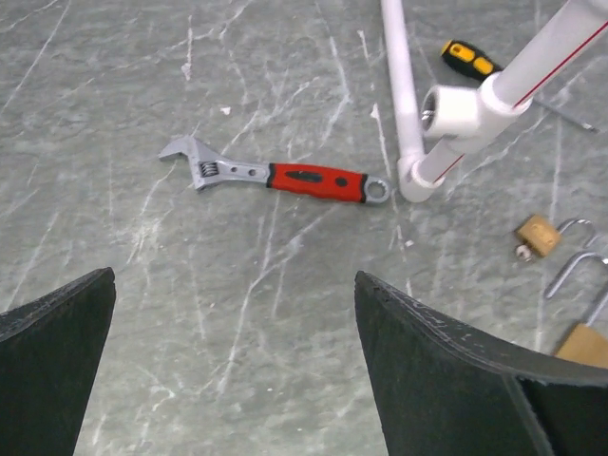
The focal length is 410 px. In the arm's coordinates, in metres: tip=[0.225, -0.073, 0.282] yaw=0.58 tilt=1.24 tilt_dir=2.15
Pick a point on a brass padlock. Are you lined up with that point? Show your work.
Brass padlock: pixel (585, 349)
Where the gripper would land if lowered vertically: (241, 343)
Error right in the picture ≈ 0.327 m
Error up in the picture ≈ -0.004 m
Picture right, in the arm's axes = (cos(yaw), sin(yaw)) = (cos(0.58), sin(0.58)) = (0.836, 0.548)
Picture up, in the arm's axes = (-sin(yaw), cos(yaw)) = (-0.548, 0.836)
Move = error right × picture right + error up × picture up = 0.327 × (0.836, 0.548) + (-0.004) × (-0.548, 0.836) = (0.276, 0.176) m
Goal = tip + move = (0.225, -0.073) + (0.276, 0.176) = (0.501, 0.103) m
Length of the move = √(0.276² + 0.176²) = 0.327 m
Lined up (within 0.02 m)? 0.327 ≥ 0.02, so no
